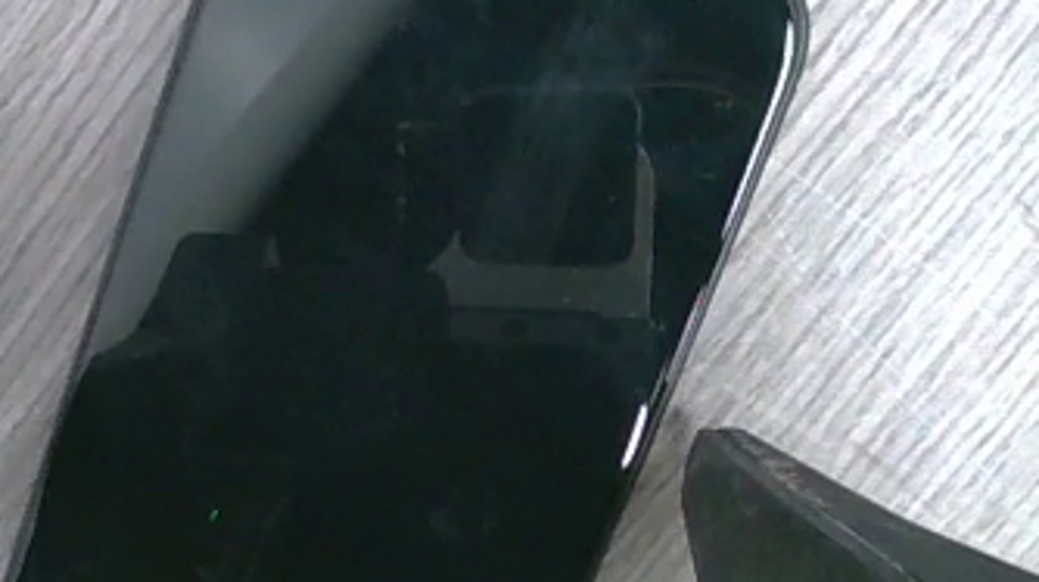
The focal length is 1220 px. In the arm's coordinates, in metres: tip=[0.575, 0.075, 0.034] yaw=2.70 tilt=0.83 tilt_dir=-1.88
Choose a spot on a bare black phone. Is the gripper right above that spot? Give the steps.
Bare black phone: pixel (377, 409)
Where the gripper would land: (340, 452)
Offset right in the image ≈ 0.005 m
Offset up in the image ≈ 0.006 m
Image right, in the arm's axes = (cos(yaw), sin(yaw)) = (cos(2.70), sin(2.70)) = (-0.904, 0.427)
Image up, in the arm's axes = (-sin(yaw), cos(yaw)) = (-0.427, -0.904)
Move = offset right × image right + offset up × image up = 0.005 × (-0.904, 0.427) + 0.006 × (-0.427, -0.904) = (-0.007, -0.003) m
Target = tip + move = (0.575, 0.075) + (-0.007, -0.003) = (0.568, 0.072) m
Length of the move = √((-0.007)² + (-0.003)²) = 0.008 m
Lined up (within 0.02 m)? 0.008 < 0.02, so yes
